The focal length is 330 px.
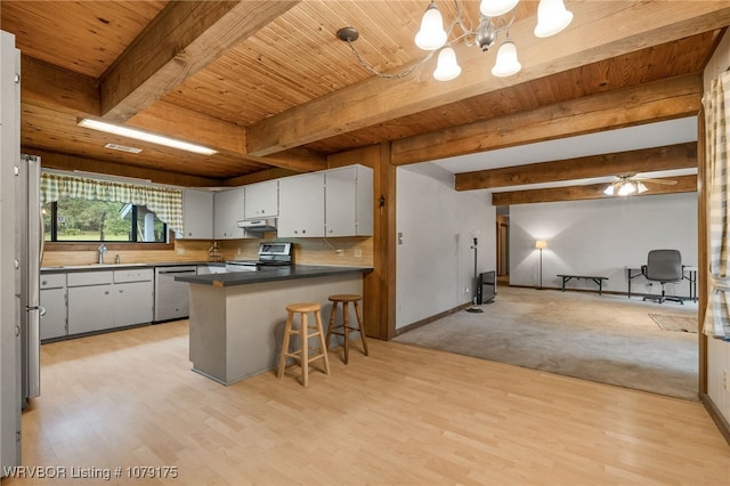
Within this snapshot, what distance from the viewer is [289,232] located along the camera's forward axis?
464cm

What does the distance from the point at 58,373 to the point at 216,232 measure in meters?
3.20

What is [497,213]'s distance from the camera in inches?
434

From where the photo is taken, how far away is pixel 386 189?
13.8 ft

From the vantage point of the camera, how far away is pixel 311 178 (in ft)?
14.5

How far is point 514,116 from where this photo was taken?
131 inches

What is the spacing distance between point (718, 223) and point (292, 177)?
4.13 metres

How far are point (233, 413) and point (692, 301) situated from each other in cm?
900

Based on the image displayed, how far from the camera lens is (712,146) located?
6.28 feet

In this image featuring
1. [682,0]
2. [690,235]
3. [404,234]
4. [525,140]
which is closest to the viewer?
[682,0]

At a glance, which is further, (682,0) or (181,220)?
(181,220)

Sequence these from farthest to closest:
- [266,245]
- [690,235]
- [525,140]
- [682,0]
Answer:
[690,235]
[266,245]
[525,140]
[682,0]

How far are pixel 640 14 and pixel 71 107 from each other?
3678 mm

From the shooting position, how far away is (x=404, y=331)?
4.48 meters

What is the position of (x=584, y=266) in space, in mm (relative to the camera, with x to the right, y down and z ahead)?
(5603, 597, 8477)

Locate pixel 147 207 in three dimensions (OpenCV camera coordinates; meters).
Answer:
(-3.49, -0.58, 5.33)

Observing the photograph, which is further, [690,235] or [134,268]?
[690,235]

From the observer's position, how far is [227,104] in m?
3.05

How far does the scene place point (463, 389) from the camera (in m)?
2.75

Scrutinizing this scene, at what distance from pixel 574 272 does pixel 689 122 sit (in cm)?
579

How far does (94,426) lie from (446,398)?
2448mm

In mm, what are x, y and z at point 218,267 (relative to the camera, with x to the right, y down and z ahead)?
(-2456, 411, 5566)

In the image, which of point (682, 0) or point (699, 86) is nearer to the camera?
point (682, 0)
